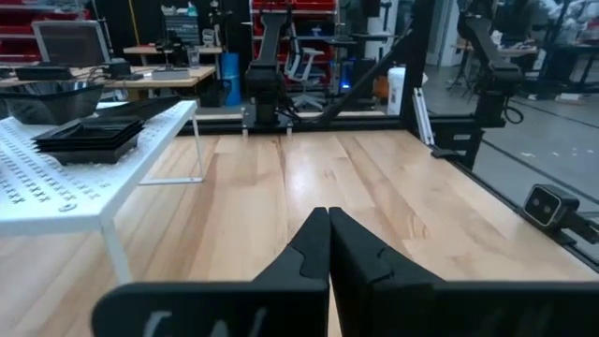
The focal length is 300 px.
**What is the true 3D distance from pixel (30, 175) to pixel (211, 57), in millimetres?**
3757mm

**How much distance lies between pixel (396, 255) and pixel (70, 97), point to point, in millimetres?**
416mm

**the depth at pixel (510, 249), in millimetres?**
362mm

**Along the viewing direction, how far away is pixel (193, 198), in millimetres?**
467mm

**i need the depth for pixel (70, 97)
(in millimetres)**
348mm

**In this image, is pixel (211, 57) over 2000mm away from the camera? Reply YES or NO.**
YES

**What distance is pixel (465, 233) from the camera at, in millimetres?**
389mm

